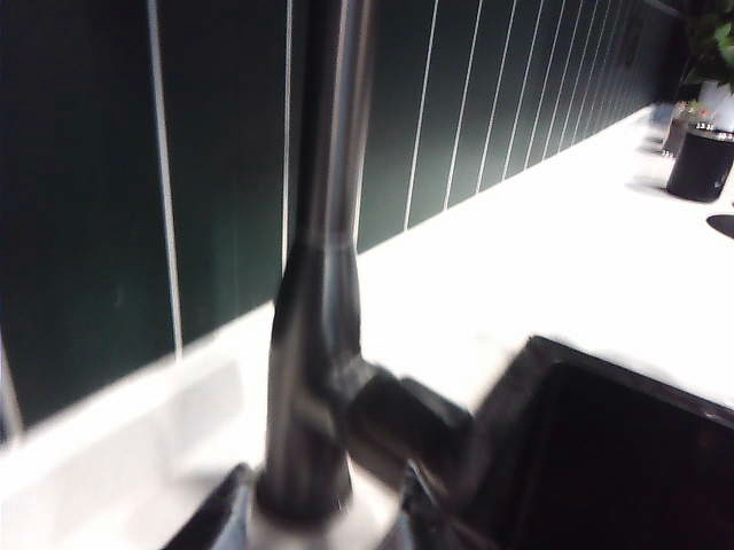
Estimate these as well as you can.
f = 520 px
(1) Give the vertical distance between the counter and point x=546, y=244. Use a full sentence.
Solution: Relative to the counter, the height of point x=546, y=244 is 0 cm.
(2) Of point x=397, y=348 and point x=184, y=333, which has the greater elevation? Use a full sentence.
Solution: Of point x=397, y=348 and point x=184, y=333, point x=184, y=333 is higher.
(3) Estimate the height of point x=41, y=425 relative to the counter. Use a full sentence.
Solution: Measured up from the counter, point x=41, y=425 is at 6 cm.
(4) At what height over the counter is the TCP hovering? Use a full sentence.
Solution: The tool tip's height over the counter is 15 cm.
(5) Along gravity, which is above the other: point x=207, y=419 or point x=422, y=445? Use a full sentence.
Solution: Of point x=207, y=419 and point x=422, y=445, point x=422, y=445 is higher.
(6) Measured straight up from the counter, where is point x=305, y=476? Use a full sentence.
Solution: Point x=305, y=476 is 3 cm above the counter.
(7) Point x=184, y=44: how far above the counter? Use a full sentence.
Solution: Point x=184, y=44 is 21 cm above the counter.
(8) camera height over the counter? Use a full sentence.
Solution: The lens's height over the counter is 23 cm.
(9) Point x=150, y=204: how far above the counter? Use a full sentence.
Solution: Measured up from the counter, point x=150, y=204 is at 14 cm.
